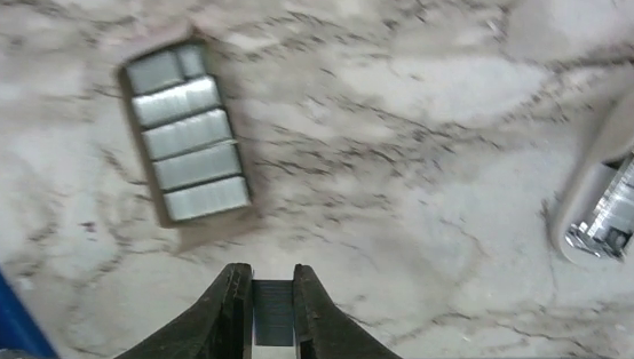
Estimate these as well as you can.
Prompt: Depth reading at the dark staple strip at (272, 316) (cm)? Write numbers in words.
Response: fourteen centimetres

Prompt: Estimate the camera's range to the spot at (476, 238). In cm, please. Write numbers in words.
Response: twenty centimetres

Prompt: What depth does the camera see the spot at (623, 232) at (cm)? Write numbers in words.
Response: eighteen centimetres

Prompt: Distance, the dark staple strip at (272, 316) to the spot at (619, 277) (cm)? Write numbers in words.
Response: fourteen centimetres

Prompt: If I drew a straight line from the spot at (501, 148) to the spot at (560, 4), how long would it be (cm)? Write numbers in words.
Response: five centimetres

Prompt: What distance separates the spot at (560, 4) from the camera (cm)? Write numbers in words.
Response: nineteen centimetres

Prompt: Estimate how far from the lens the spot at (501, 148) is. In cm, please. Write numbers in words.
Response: twenty centimetres

